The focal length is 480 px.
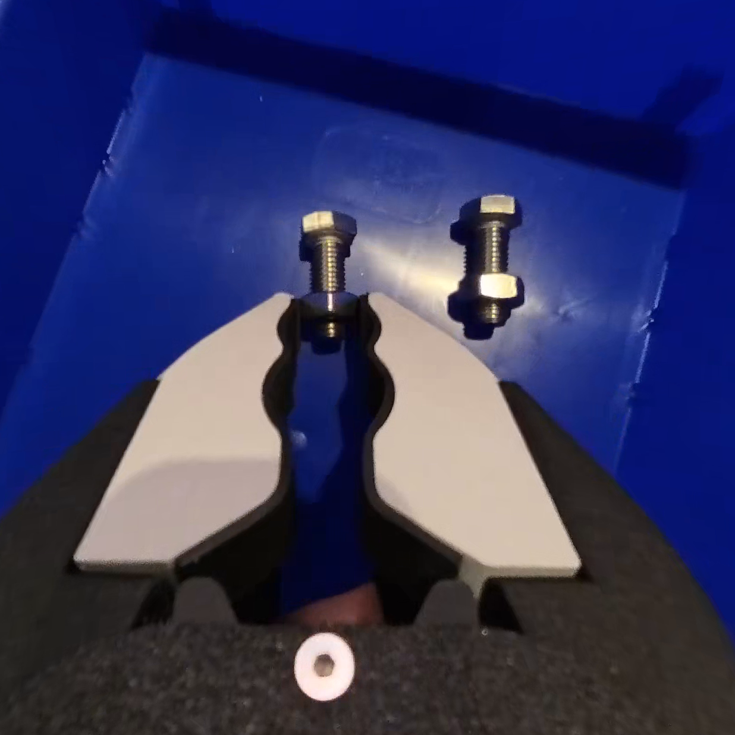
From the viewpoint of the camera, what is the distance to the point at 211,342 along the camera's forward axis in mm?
102

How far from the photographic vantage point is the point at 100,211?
15.0cm

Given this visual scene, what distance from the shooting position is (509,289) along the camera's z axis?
0.14 metres

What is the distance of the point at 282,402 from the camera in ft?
0.34

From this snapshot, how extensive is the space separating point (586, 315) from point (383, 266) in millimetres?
63

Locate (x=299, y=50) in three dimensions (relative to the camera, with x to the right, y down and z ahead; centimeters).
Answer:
(-2.5, -10.9, 15.5)

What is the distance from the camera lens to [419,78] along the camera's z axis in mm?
155

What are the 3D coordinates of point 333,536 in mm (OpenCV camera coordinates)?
(-12, 49, 146)

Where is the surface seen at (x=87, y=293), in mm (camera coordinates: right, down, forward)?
(-93, -25, 149)

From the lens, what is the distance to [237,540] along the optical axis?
0.07m

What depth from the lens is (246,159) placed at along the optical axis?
153mm

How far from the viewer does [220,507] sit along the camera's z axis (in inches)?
2.74

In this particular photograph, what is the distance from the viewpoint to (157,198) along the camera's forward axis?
15.1 centimetres
